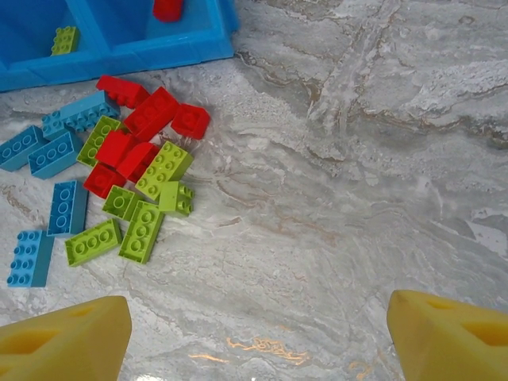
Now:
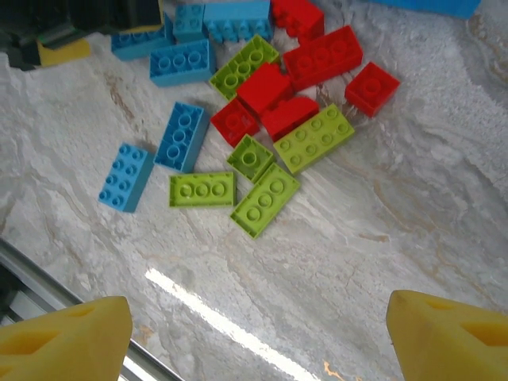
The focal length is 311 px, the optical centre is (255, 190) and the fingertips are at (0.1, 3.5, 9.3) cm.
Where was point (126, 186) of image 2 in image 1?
[29, 264]
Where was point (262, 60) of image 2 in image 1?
[110, 130]
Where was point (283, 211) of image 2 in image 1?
[160, 232]
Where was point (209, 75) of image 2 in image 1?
[76, 155]
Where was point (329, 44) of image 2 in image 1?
[152, 103]
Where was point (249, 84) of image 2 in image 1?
[102, 149]
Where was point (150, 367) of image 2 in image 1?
out of view
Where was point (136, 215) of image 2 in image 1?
[47, 287]
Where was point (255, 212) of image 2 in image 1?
[137, 242]
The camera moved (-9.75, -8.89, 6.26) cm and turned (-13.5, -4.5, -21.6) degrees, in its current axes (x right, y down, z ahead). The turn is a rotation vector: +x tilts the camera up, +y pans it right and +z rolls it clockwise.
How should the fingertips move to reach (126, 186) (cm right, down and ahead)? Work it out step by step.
Same point in image 1: (29, 264)
Lens distortion: small
Without the rotation = (29, 264) rotated by (13.5, 4.5, 21.6) degrees = (66, 110)
Disparity in y = 110 - 186 = -76 px
Pixels from centre = 110 - 190 = -80 px
Depth = (focal length × move down - pixels from centre × move ahead) / disparity = (311 × (-8.89) - (-80) × 6.26) / (-76) = (-2764.79 - (-500.8)) / (-76) = -2263.99 / (-76) = 29.8 cm
Right of the camera = (x - centre x) × depth / focal length = (126 - 255) × 29.8 / 311 = -12.4 cm
Down from the camera = (y - centre y) × depth / focal length = (186 - 190) × 29.8 / 311 = -0.4 cm
From the fingertips = (right, down, depth) - fingertips = (-12.4, -0.4, 29.8) - (0.1, 3.5, 9.3) = (-12.5, -3.9, 20.5) cm
Between the fingers? no
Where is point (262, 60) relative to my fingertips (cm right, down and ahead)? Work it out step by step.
Same point in image 1: (110, 130)
Lens distortion: small
Without the rotation = (110, 130) rotated by (13.5, 4.5, 21.6) degrees = (174, 4)
Disparity in x = 174 - 262 = -88 px
Pixels from centre = 174 - 255 = -81 px
Depth = (focal length × move right - pixels from centre × move ahead) / disparity = (311 × (-9.75) - (-81) × 6.26) / (-88) = (-3032.25 - (-507.06)) / (-88) = -2525.19 / (-88) = 28.7 cm
Right of the camera ≈ 0.7 cm
Down from the camera ≈ -12.1 cm
From the fingertips = (right, down, depth) - fingertips = (0.7, -12.1, 28.7) - (0.1, 3.5, 9.3) = (0.6, -15.6, 19.4) cm
Between the fingers? no
